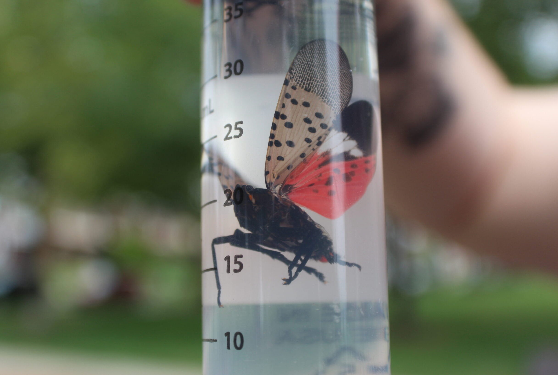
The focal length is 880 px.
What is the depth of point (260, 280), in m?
0.125
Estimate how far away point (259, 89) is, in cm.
13.0
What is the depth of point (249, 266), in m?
0.126
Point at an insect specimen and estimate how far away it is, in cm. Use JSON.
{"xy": [303, 164], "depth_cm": 12.9}
